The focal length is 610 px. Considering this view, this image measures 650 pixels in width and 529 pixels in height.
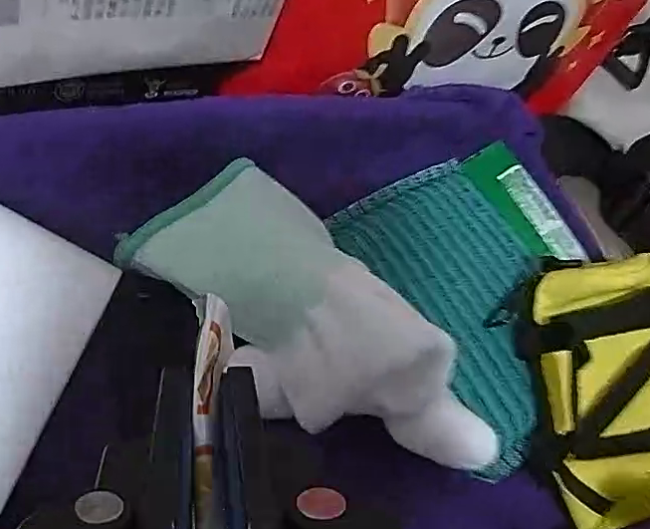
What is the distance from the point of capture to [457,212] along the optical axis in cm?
25.4

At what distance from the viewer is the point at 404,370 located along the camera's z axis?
0.171 m

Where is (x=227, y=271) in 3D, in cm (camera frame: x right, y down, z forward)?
(-2.9, 0.2, 18.3)

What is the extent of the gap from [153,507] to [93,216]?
0.438 feet

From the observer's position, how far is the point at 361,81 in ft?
0.828

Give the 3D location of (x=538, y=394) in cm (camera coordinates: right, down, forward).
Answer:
(8.1, 4.8, 21.6)

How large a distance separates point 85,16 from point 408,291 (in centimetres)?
14.5

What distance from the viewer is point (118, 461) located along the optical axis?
8.8 centimetres

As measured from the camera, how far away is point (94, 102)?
0.615 ft

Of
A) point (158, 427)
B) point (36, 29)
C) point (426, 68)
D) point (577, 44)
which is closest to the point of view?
point (158, 427)

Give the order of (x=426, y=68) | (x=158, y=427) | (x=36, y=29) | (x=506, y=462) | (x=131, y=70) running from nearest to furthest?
(x=158, y=427) → (x=36, y=29) → (x=131, y=70) → (x=506, y=462) → (x=426, y=68)

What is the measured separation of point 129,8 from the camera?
16.8 centimetres

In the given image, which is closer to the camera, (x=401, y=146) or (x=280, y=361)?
(x=280, y=361)

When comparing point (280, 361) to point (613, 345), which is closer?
point (280, 361)

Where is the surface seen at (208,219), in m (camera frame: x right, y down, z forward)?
(-0.037, -0.014, 0.192)

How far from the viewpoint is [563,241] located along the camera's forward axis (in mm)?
270

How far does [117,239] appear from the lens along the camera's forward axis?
0.193 metres

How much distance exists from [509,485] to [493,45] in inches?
7.51

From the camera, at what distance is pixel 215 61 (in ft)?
0.682

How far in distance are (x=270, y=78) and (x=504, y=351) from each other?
0.455ft

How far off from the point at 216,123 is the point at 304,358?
3.50 inches

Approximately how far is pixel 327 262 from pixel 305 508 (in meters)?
0.111

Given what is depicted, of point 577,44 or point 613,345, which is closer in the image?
point 613,345
